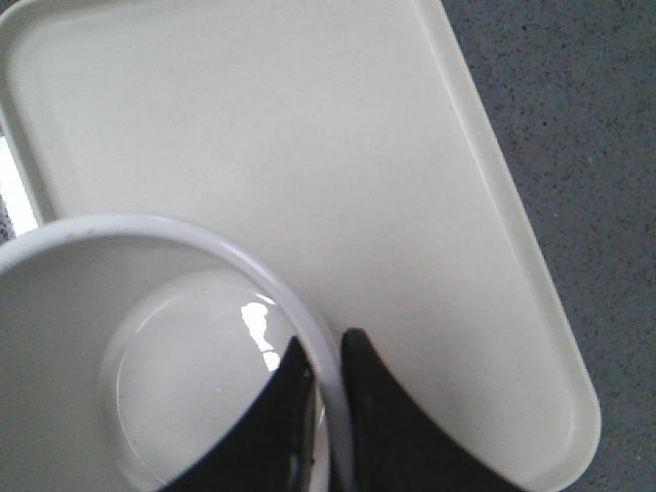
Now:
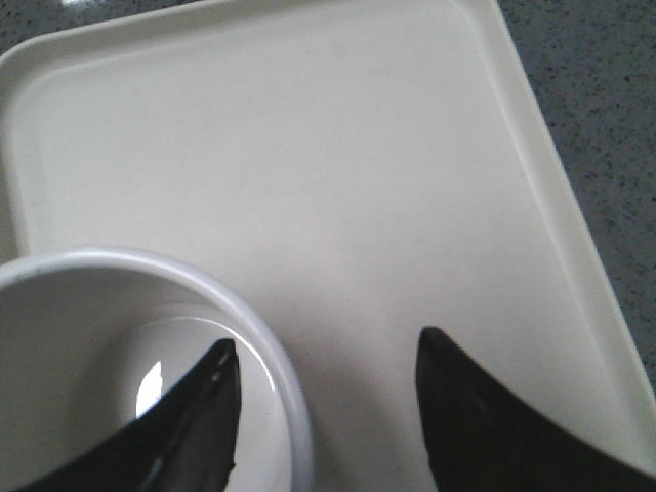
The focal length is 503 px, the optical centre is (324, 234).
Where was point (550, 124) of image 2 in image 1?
[469, 66]
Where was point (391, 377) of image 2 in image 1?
[362, 270]
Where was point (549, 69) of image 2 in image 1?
[467, 20]
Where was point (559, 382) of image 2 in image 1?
[481, 263]
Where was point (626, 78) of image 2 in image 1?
[523, 27]
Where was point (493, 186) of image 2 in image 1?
[429, 118]
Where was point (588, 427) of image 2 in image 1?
[502, 293]
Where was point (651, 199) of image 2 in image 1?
[542, 123]
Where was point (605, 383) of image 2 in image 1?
[513, 261]
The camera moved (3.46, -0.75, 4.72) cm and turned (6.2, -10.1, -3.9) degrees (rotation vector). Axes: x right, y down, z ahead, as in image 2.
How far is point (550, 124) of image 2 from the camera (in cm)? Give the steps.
Same point in image 1: (469, 66)
Lens distortion: small
Without the rotation = (469, 66) rotated by (-6.2, 10.1, 3.9) degrees = (575, 129)
Disparity in x = 575 − 550 = 25 px
Pixels from centre = 575 − 324 = 251 px
Depth = (focal length × move right − pixels from centre × move ahead) / disparity = (503 × 3.46 − 251 × 4.72) / 25 = (1740.38 − 1184.72) / 25 = 555.66 / 25 = 22.2 cm
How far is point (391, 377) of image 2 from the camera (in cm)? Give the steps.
Same point in image 1: (362, 270)
Lens distortion: small
Without the rotation = (362, 270) rotated by (-6.2, 10.1, 3.9) degrees = (450, 333)
Disparity in x = 450 − 391 = 59 px
Pixels from centre = 450 − 324 = 126 px
Depth = (focal length × move right − pixels from centre × move ahead) / disparity = (503 × 3.46 − 126 × 4.72) / 59 = (1740.38 − 594.72) / 59 = 1145.66 / 59 = 19.4 cm
